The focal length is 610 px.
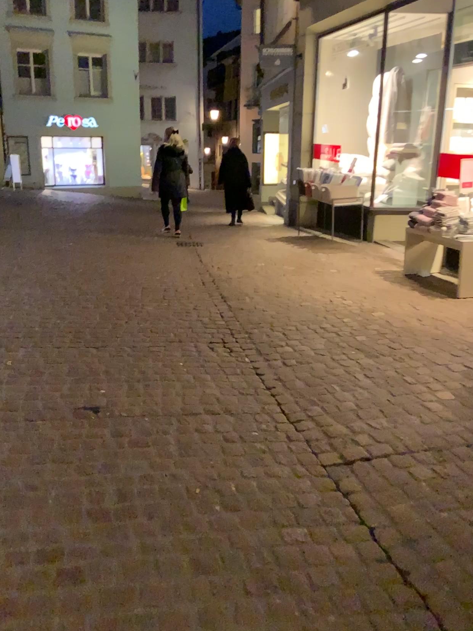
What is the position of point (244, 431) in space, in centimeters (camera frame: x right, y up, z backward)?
(4, -55, -289)

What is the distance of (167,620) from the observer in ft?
5.68

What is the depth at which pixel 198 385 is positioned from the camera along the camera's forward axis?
3.41 m

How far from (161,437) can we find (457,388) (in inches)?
65.6

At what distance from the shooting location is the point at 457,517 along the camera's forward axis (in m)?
2.25

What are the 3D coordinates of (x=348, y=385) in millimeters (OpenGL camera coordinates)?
(630, -396, -3435)

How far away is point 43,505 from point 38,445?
1.55 ft

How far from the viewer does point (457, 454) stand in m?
2.68

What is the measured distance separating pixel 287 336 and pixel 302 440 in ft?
4.90

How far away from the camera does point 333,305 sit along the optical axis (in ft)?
16.2

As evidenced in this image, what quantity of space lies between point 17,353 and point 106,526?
6.05ft

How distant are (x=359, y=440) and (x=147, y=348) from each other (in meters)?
1.65

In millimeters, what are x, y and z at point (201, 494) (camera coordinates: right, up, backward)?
(-132, -685, -2351)

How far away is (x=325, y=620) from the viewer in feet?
5.78

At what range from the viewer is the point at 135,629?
169cm

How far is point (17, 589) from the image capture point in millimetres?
1800

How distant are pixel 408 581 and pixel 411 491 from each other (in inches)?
20.4

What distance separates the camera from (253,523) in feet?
7.19
